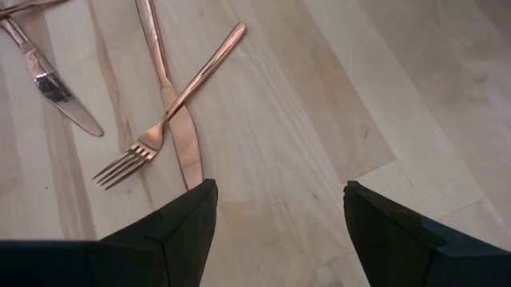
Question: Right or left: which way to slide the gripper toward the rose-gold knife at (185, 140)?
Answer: Left

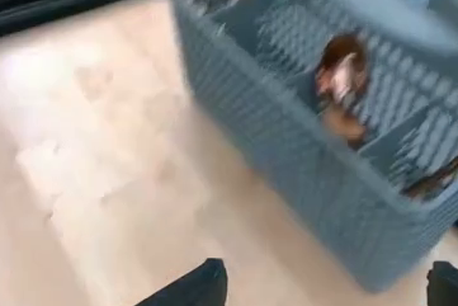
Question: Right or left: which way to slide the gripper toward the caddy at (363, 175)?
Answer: Right

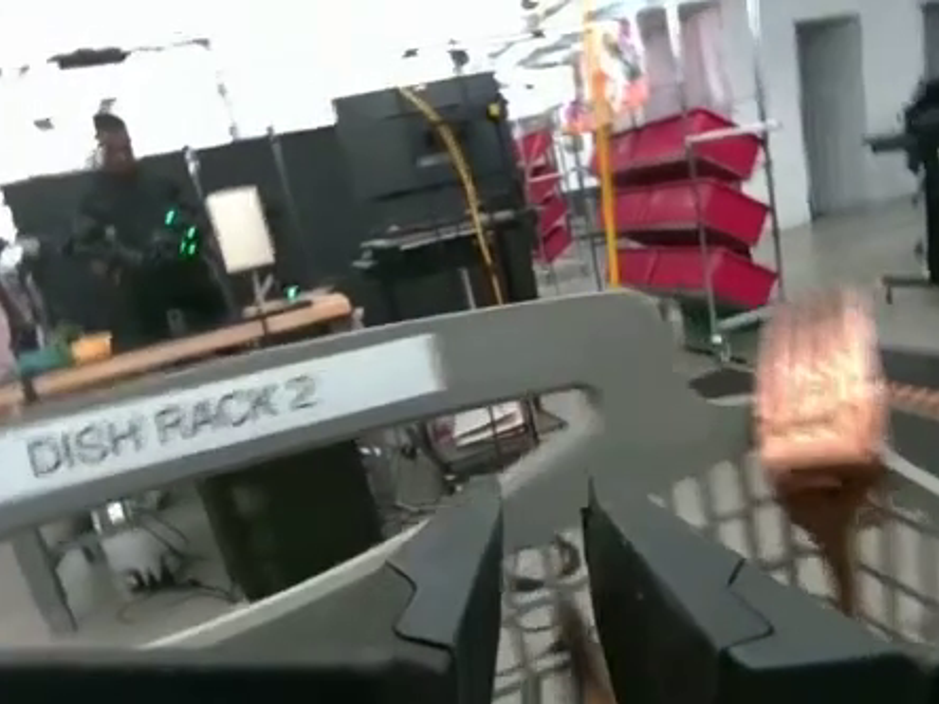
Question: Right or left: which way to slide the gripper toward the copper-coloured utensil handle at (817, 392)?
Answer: Right

